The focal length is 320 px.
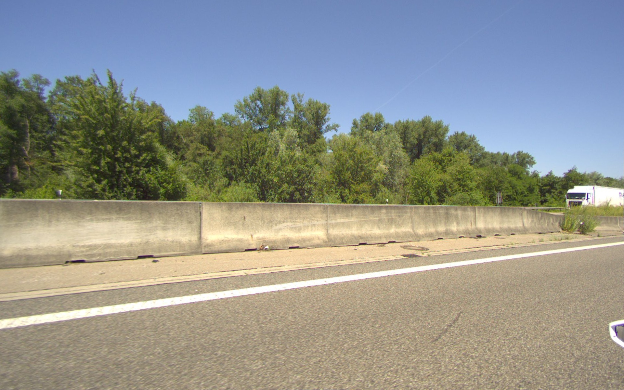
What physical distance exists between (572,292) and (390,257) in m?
3.46

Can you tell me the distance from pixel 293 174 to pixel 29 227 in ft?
82.1

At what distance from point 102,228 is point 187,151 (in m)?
73.9

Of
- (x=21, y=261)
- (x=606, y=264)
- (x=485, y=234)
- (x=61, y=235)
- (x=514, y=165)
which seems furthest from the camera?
(x=514, y=165)

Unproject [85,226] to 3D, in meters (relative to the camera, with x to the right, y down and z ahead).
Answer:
(-4.53, 0.55, 6.34)

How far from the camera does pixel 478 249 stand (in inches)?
365

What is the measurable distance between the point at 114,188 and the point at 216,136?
55515 mm

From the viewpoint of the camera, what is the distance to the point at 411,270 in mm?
6414

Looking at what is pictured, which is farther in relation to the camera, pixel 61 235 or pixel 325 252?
pixel 325 252

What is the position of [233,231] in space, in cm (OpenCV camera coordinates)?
(-200, 80, 789)

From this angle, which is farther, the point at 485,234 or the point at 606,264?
the point at 485,234

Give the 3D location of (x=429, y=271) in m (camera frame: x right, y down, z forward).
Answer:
(2.29, 1.42, 6.38)

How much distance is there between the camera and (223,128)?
77.1 m

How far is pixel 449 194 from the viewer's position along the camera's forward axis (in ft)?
151

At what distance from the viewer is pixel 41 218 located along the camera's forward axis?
19.7 ft

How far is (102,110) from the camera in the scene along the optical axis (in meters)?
23.4

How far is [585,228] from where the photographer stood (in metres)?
16.8

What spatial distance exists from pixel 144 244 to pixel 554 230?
56.6ft

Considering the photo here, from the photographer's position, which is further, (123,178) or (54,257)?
(123,178)

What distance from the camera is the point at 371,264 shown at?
272 inches

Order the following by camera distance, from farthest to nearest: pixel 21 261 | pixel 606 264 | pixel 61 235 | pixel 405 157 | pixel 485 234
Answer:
pixel 405 157, pixel 485 234, pixel 606 264, pixel 61 235, pixel 21 261

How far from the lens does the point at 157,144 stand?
2897cm

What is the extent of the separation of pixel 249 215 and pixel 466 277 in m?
5.06
